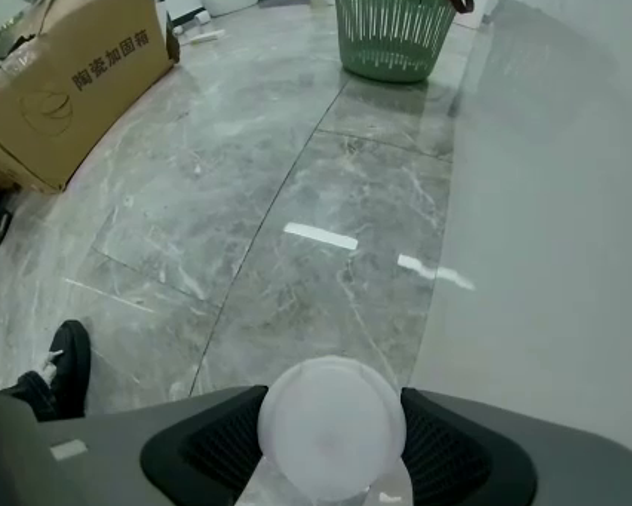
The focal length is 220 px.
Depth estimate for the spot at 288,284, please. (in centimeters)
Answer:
31.5 cm
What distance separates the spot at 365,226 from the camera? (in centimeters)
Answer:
34.3 cm
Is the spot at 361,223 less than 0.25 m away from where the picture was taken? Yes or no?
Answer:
no
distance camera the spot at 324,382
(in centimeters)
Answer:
7.5 cm
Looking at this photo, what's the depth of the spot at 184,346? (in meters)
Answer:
0.289 m
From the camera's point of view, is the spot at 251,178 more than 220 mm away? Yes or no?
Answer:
yes
